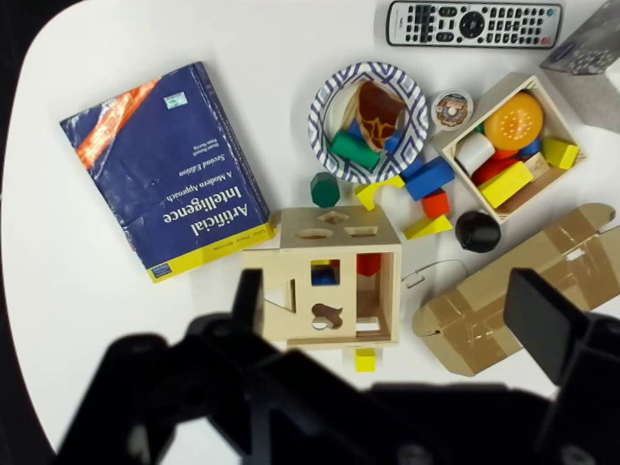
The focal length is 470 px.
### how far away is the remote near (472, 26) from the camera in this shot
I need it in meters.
0.57 meters

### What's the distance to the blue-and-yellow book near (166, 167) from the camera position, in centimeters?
59 centimeters

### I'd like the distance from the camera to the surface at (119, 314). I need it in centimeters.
71 centimeters

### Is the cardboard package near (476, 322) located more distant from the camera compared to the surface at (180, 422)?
yes

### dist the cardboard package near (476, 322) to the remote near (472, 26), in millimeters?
384 millimeters

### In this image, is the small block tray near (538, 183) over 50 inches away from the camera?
no

